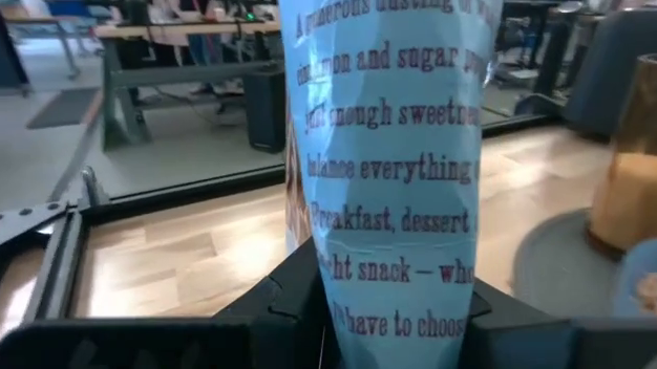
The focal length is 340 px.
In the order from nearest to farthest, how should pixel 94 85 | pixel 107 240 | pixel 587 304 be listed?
pixel 587 304
pixel 107 240
pixel 94 85

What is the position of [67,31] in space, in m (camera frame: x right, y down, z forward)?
(-2.872, -1.681, 3.723)

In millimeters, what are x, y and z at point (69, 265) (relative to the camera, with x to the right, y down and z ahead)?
(-207, 65, 268)

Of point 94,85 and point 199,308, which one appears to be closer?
point 199,308

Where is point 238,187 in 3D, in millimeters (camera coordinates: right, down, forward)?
(-106, 3, 402)

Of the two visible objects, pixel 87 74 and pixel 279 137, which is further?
pixel 87 74

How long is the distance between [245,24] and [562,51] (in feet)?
7.434

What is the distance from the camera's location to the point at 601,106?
19.00 inches

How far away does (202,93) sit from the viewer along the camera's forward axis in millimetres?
3215

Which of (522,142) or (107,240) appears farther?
(522,142)

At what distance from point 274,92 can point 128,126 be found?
1276 millimetres

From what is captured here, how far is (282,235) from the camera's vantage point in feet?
1.063

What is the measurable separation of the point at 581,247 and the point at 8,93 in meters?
4.933

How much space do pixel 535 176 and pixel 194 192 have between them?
409mm

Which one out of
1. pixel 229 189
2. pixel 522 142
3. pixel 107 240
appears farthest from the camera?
pixel 522 142

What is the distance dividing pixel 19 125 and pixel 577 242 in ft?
12.515

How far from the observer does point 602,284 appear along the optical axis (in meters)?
0.261

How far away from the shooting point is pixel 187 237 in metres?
0.327

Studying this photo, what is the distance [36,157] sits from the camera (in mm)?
2289

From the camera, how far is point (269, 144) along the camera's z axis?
8.292 feet

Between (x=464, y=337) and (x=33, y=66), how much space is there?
5093mm

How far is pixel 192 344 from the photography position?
0.116 feet

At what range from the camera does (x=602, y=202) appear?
283 millimetres
